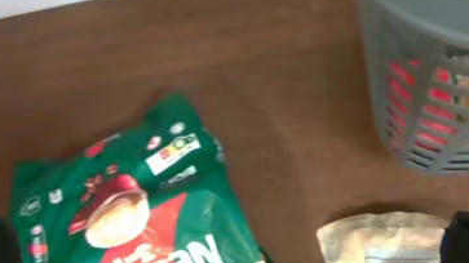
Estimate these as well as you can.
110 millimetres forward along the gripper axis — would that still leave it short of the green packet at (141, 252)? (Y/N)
Y
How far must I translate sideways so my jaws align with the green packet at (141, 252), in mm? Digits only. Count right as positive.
-80
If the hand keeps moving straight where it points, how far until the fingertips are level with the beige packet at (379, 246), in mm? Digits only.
174
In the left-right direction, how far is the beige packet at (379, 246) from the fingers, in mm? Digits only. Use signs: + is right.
110
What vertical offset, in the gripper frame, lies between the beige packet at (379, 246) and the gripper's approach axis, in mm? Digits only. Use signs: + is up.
-186
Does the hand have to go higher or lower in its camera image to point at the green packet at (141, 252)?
down
